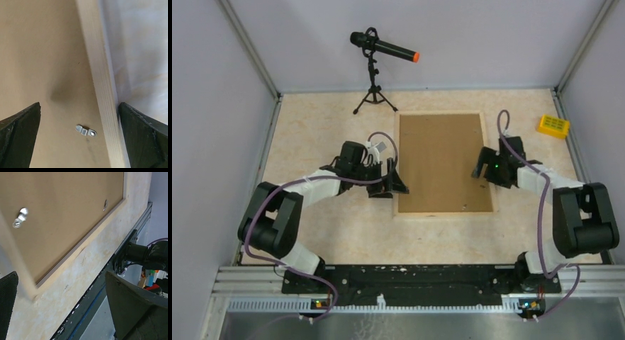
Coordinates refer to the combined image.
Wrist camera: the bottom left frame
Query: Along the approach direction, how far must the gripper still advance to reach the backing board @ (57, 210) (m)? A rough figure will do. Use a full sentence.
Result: In the gripper's forward direction, the gap from the tips to the backing board @ (57, 210) measures 0.10 meters.
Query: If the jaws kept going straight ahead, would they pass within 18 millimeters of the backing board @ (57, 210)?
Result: yep
